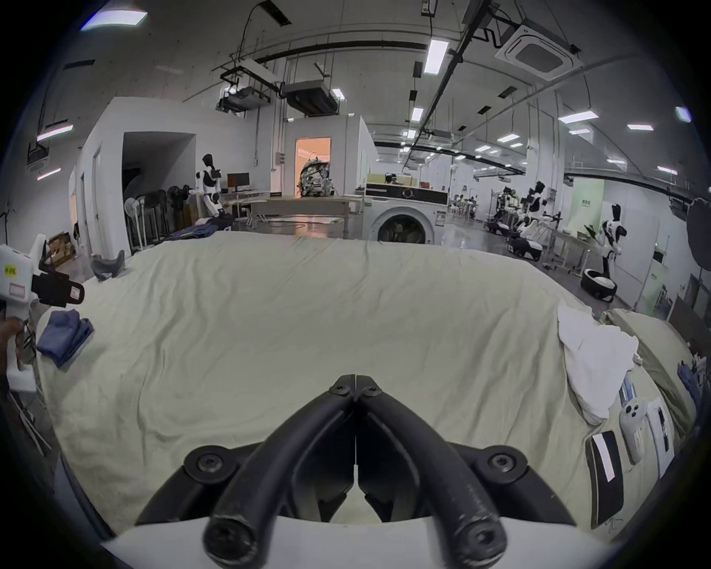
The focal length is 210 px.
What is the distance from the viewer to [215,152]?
3823 millimetres

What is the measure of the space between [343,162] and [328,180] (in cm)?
508.1

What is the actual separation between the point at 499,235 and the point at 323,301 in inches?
263.74

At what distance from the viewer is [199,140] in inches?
126.39

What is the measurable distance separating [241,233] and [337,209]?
25.77 inches

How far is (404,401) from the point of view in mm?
242

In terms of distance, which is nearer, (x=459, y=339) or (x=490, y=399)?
(x=490, y=399)

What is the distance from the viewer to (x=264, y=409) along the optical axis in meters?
0.218

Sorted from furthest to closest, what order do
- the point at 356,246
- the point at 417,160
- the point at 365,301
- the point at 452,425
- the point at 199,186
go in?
the point at 417,160, the point at 199,186, the point at 356,246, the point at 365,301, the point at 452,425

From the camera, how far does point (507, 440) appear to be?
0.552 ft

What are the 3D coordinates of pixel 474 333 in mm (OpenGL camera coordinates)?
(233, -95, -362)

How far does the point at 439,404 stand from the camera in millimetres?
235

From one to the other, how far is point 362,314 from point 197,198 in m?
5.379

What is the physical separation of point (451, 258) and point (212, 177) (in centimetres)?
398.9

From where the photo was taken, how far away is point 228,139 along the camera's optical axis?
4072 mm

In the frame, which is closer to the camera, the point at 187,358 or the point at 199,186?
the point at 187,358

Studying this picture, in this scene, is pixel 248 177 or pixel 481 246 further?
pixel 248 177

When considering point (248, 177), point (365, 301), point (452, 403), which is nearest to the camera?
point (452, 403)

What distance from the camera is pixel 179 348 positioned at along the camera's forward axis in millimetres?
274

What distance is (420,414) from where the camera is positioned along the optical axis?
22.4 cm

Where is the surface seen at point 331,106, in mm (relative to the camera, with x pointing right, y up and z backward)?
(-675, 4978, -4487)

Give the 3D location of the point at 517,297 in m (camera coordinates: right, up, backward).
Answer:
(0.474, -0.037, -0.496)

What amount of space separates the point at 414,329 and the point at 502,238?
6.230 m
